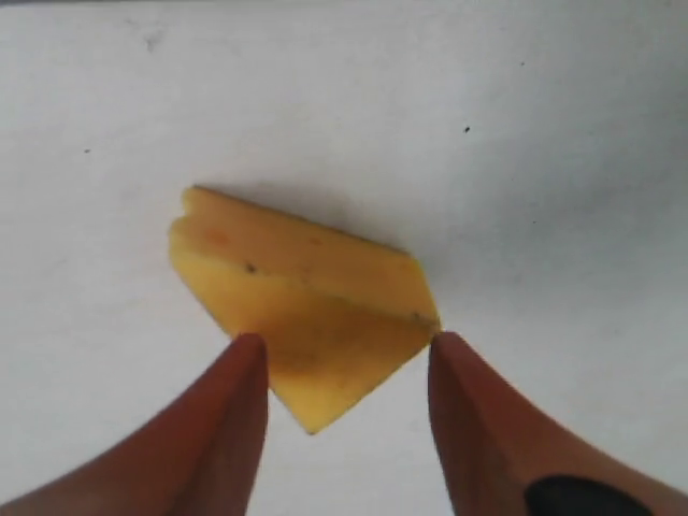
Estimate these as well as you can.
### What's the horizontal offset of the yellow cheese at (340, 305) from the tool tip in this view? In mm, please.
left 2 millimeters

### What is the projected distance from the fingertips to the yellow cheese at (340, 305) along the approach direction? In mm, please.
9 millimeters

